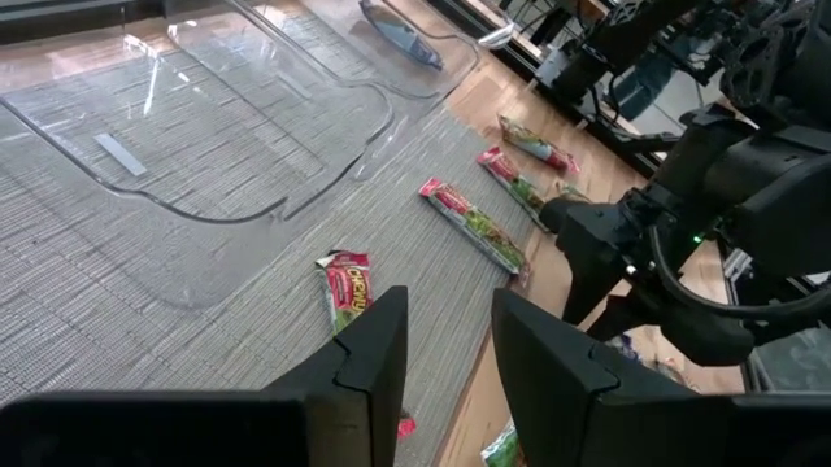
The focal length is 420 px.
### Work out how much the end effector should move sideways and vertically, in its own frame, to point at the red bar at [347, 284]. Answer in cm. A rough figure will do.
6 centimeters left and 8 centimeters down

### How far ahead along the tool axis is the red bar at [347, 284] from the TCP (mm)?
175 millimeters

